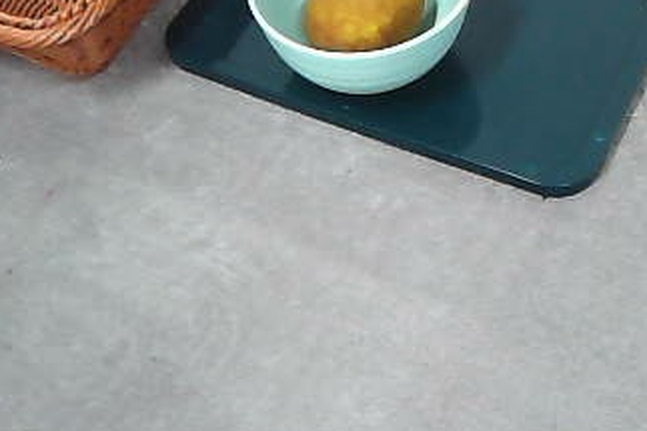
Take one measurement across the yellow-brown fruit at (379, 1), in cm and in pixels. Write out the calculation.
Actual span ≈ 6.4 cm
Opposite edges: (307, 1), (425, 1)
Span in the image = 425 − 307 = 118 px
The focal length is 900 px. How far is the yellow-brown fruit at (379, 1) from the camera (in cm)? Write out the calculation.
Distance = focal length × actual span / span in the image = 900 × 6.4 / 118 = 48.8 cm
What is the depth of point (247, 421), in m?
0.41
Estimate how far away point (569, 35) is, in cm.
51.0
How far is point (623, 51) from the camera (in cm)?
50.0
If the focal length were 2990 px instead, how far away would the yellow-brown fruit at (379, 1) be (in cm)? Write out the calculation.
Distance = focal length × actual span / span in the image = 2990 × 6.4 / 118 = 162.2 cm
